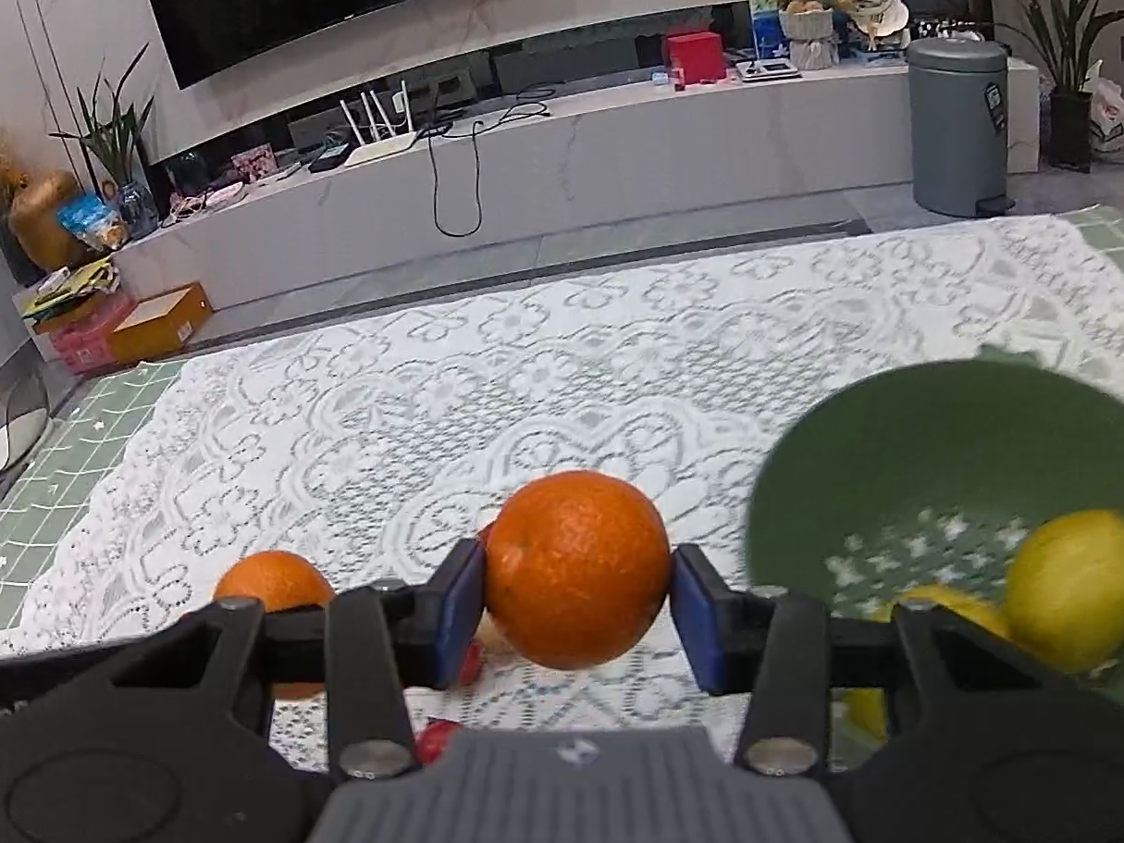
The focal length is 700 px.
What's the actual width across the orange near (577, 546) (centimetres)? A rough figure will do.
Best guess: 4 cm.
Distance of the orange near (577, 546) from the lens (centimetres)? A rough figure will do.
About 13 cm.
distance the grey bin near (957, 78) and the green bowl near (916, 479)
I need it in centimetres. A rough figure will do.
Roughly 139 cm in a straight line.
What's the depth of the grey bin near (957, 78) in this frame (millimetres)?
1256 mm from the camera.
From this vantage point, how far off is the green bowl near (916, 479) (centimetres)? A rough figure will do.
About 30 cm.
